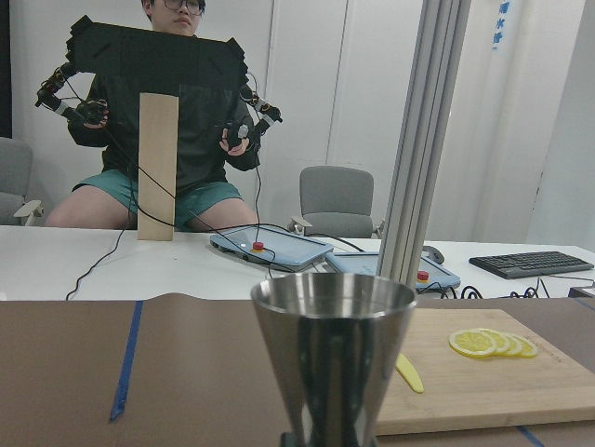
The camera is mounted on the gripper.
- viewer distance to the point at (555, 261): 140 centimetres
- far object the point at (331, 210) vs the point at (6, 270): The point at (331, 210)
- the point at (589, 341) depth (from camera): 67 centimetres
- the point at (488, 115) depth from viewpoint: 253 centimetres
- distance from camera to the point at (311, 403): 14 centimetres
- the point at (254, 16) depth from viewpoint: 232 centimetres
